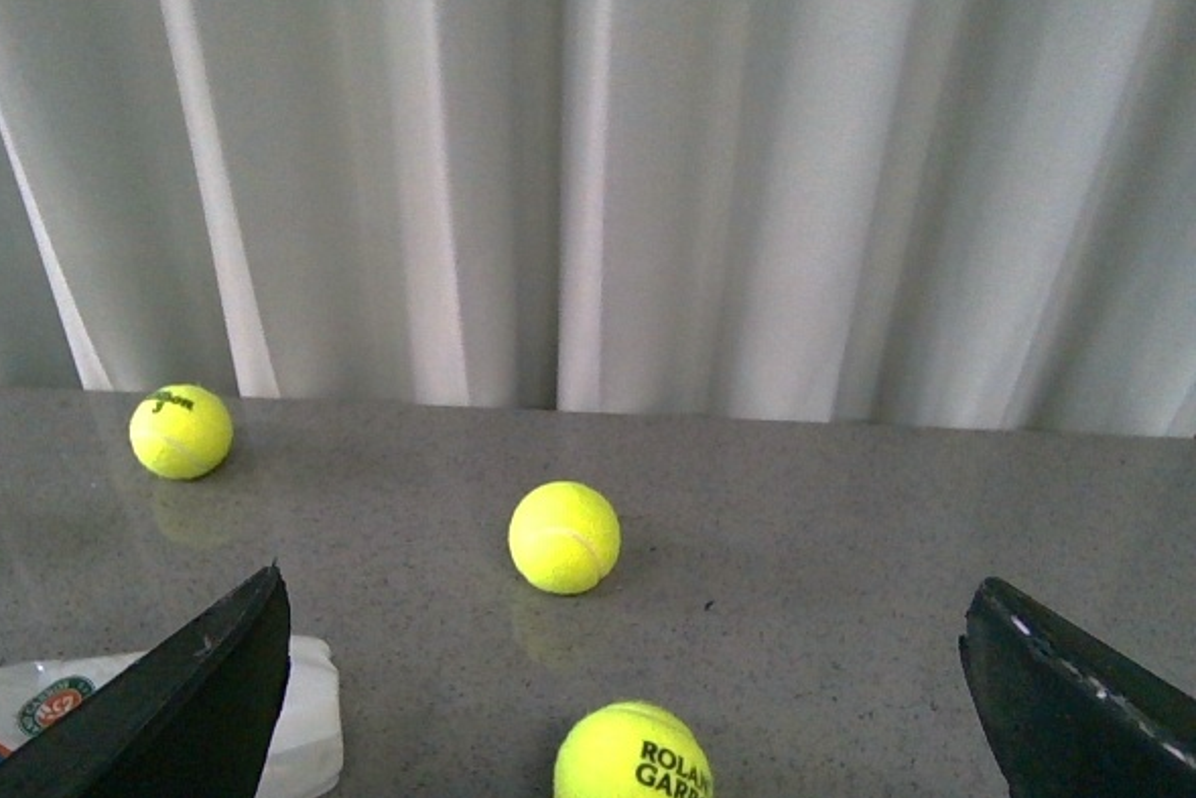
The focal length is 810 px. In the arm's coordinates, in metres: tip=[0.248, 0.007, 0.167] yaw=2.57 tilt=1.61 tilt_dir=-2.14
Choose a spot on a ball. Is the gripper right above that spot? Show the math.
Ball: at (634, 778)
Going straight down, the gripper lands: below the image
Error right in the image ≈ 0.020 m
Error up in the image ≈ 0.134 m
Image right, in the arm's axes = (cos(yaw), sin(yaw)) = (cos(2.57), sin(2.57)) = (-0.841, 0.541)
Image up, in the arm's axes = (-sin(yaw), cos(yaw)) = (-0.541, -0.841)
Move = error right × image right + error up × image up = 0.020 × (-0.841, 0.541) + 0.134 × (-0.541, -0.841) = (-0.089, -0.102) m
New position = tip + move = (0.248, 0.007) + (-0.089, -0.102) = (0.159, -0.095) m
Distance to move = √((-0.089)² + (-0.102)²) = 0.135 m
Lined up (within 0.02 m)? 0.135 ≥ 0.02, so no
